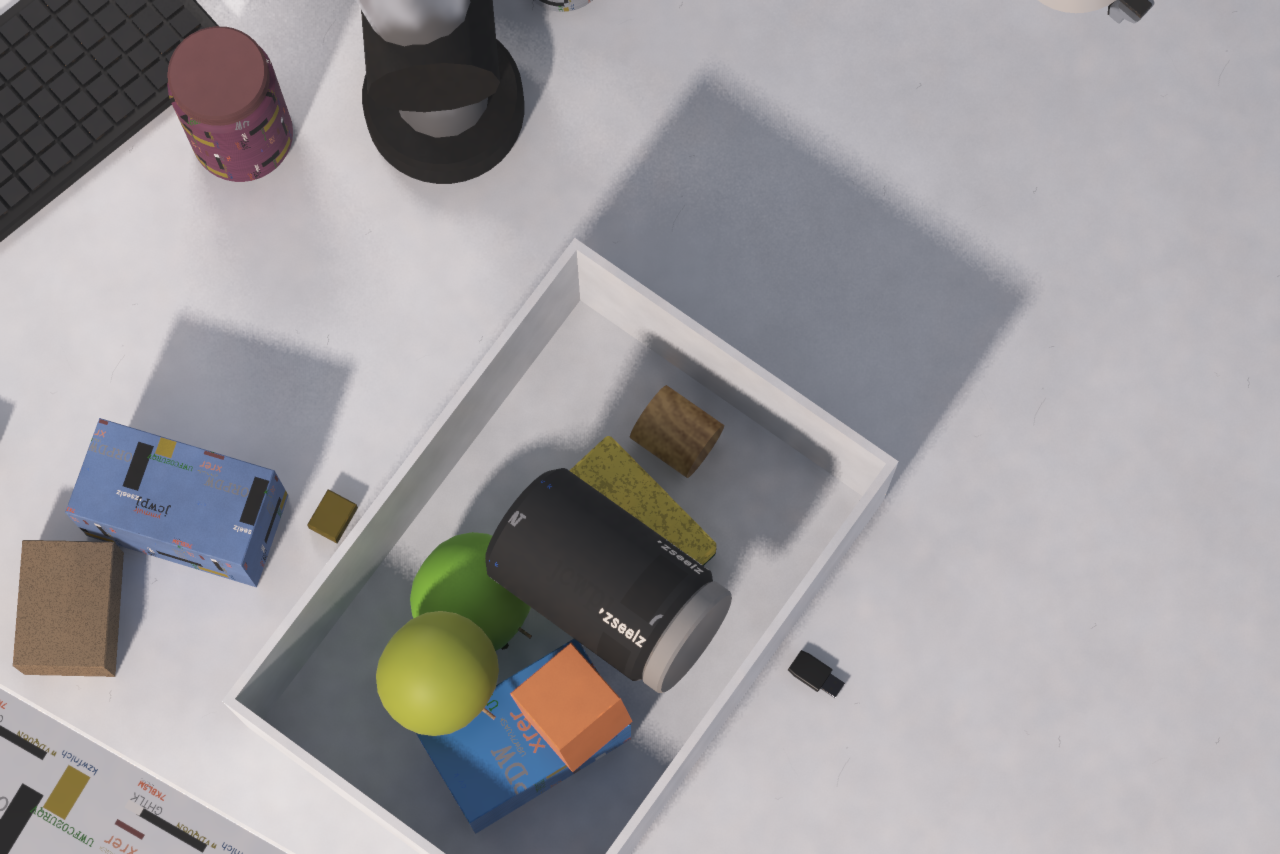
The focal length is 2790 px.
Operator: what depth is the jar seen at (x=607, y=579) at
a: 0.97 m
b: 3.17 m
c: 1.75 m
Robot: c
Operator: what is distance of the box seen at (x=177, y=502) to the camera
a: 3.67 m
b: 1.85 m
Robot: b
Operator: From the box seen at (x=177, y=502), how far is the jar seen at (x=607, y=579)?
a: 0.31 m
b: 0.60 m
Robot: a
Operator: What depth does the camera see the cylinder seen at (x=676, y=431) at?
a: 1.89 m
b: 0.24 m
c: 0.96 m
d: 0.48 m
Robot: a
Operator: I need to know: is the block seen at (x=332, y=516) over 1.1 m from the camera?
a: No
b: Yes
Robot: b
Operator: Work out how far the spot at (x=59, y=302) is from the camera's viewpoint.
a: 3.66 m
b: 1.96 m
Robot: b
